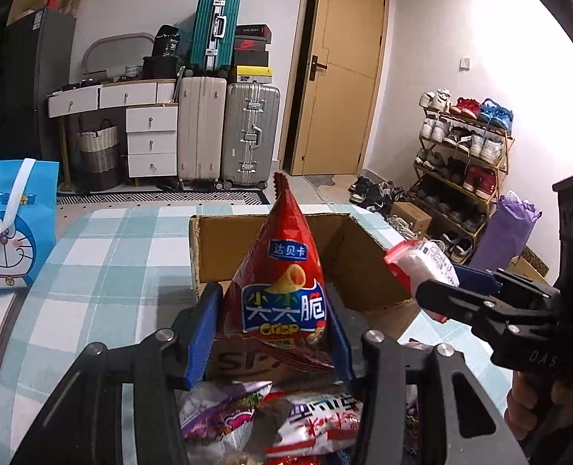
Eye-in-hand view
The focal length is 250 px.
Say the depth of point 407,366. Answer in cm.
About 6.5 cm.

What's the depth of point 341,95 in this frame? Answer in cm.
I'd estimate 193.8 cm.

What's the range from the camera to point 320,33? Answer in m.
Maybe 1.519 m.

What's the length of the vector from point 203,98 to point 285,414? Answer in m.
roughly 1.576 m

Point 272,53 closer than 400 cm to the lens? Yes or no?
yes

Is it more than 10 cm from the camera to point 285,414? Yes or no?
yes

